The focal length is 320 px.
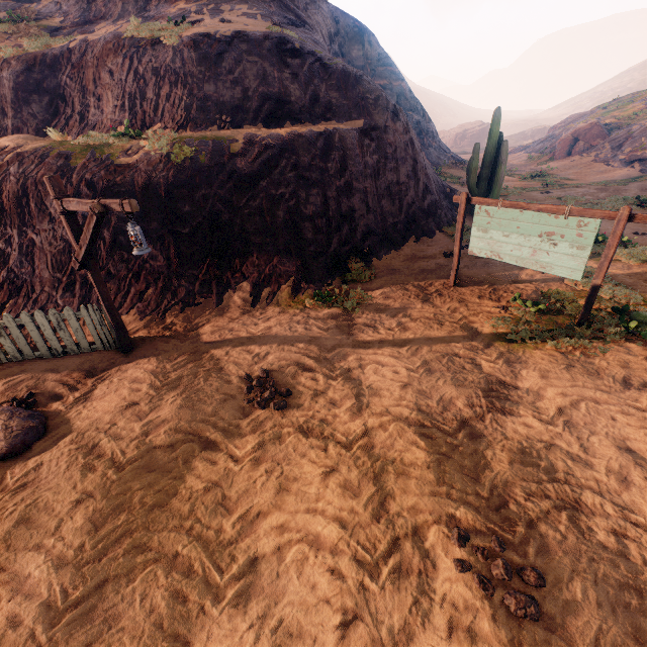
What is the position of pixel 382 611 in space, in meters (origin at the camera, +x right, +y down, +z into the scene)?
(0.50, 2.42, 2.73)

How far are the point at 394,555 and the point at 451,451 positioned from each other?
1490 mm

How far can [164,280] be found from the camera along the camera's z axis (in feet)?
24.8

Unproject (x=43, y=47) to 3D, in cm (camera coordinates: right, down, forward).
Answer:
(-1097, -1085, 1270)

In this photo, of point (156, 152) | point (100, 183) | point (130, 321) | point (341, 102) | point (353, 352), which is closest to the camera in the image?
point (353, 352)

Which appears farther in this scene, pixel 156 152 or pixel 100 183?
pixel 156 152

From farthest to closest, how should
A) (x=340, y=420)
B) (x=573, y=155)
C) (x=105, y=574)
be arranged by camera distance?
(x=573, y=155), (x=340, y=420), (x=105, y=574)

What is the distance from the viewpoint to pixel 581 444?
4078 mm

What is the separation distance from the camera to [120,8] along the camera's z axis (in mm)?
16219

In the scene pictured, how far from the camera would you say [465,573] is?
2.92 meters

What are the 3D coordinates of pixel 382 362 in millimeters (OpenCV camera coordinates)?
(1062, 699, 5809)

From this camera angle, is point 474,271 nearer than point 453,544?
No

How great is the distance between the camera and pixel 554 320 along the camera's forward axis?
6.64m

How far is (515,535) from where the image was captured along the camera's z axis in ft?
10.4

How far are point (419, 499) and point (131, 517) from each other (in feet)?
10.3

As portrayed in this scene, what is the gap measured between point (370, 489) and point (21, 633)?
10.8 ft

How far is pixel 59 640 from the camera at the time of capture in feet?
8.79

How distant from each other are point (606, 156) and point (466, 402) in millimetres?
32376

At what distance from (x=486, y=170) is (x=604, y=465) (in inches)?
525

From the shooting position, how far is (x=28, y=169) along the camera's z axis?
7.84 m

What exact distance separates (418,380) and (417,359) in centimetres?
57

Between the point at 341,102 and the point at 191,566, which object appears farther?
the point at 341,102

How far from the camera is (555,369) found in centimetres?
535
